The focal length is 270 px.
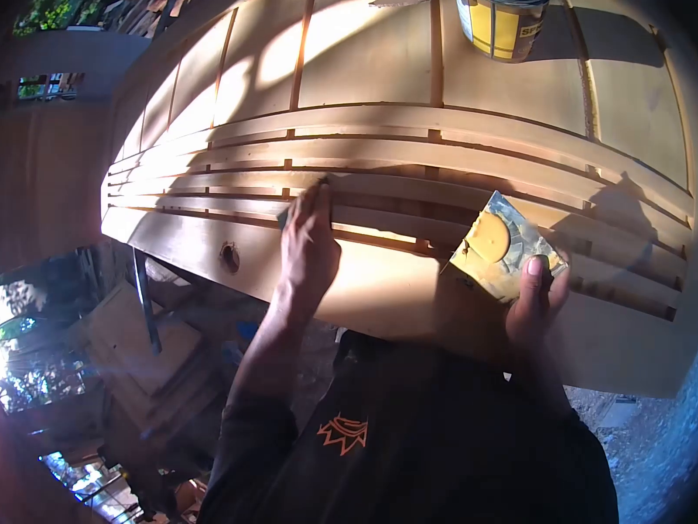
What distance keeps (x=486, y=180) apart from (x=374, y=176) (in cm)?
14.4

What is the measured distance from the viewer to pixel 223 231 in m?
0.47

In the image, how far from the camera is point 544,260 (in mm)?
204

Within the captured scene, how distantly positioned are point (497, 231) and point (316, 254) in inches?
7.53

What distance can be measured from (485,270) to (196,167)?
22.56 inches

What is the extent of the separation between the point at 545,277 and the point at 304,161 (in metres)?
0.35

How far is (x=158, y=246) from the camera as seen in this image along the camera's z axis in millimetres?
614

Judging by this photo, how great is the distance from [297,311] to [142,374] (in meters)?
2.23

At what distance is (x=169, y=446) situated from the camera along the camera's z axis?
147.5cm

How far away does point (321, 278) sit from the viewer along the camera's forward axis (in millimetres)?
303

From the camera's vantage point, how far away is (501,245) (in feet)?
0.74

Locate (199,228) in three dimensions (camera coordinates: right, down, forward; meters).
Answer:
(-0.317, -0.075, 0.509)

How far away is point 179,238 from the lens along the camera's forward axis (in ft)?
1.81

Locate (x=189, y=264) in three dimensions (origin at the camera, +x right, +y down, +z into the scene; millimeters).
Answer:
(-373, 3, 551)

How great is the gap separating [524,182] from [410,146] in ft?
0.49

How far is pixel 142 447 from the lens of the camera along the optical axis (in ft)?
4.32

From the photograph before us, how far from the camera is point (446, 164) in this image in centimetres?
29.3

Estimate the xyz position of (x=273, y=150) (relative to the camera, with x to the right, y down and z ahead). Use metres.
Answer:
(-0.118, -0.178, 0.391)
